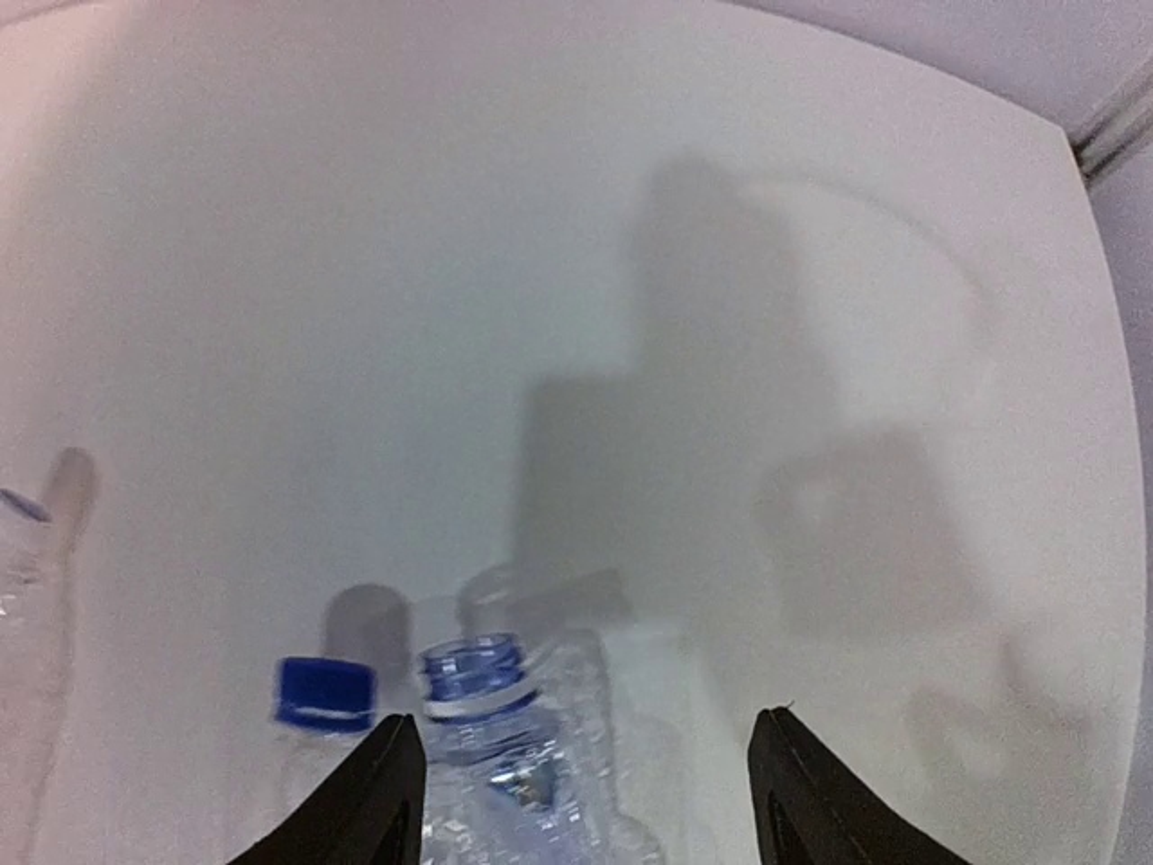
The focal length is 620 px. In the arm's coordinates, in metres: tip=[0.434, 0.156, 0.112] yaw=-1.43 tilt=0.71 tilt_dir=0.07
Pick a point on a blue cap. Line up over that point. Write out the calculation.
Blue cap: pixel (326, 694)
Going straight down, the gripper lands at: (564, 674)
Offset right in the image ≈ -0.069 m
Offset up in the image ≈ -0.004 m
Image right, in the arm's axes = (cos(yaw), sin(yaw)) = (cos(-1.43), sin(-1.43)) = (0.140, -0.990)
Image up, in the arm's axes = (-sin(yaw), cos(yaw)) = (0.990, 0.140)
Move = offset right × image right + offset up × image up = -0.069 × (0.140, -0.990) + (-0.004) × (0.990, 0.140) = (-0.014, 0.068) m
Target = tip + move = (0.434, 0.156) + (-0.014, 0.068) = (0.420, 0.224) m
Length of the move = √((-0.014)² + 0.068²) = 0.069 m
Lined up to begin with (within 0.02 m)? 0.069 ≥ 0.02, so no
